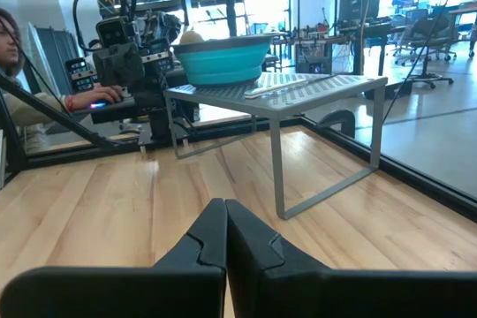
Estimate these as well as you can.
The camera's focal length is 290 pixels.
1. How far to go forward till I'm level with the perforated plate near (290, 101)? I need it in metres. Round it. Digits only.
0.27
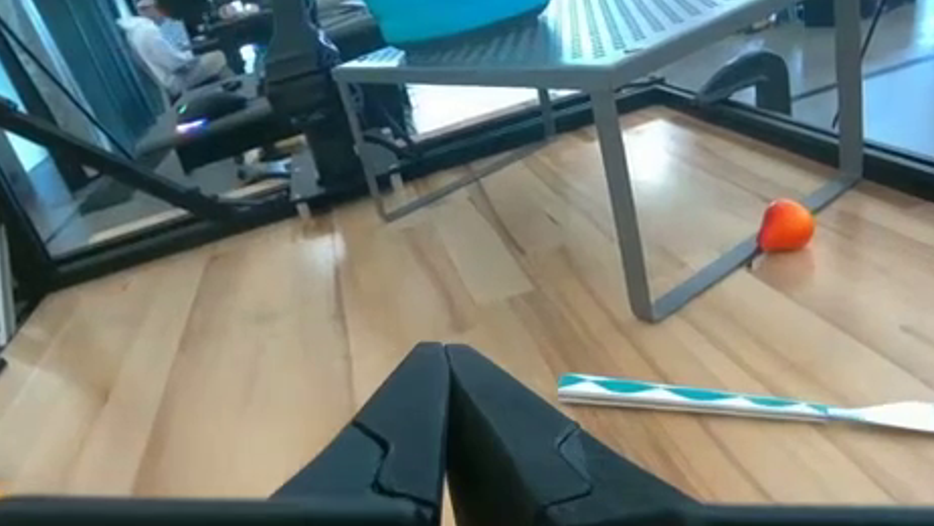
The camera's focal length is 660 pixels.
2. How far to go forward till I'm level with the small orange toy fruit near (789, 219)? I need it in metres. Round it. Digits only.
0.29
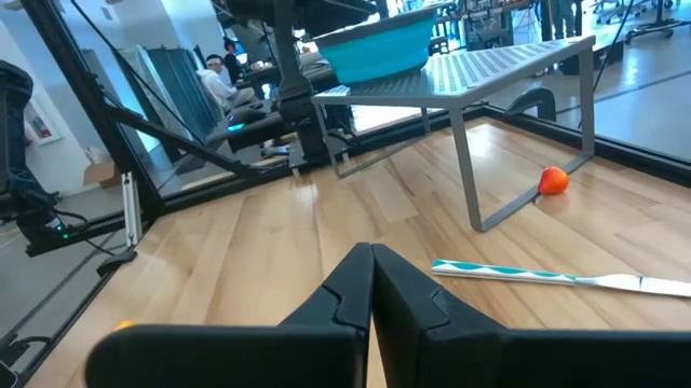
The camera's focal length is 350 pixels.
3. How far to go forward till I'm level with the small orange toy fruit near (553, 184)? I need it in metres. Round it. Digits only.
0.29
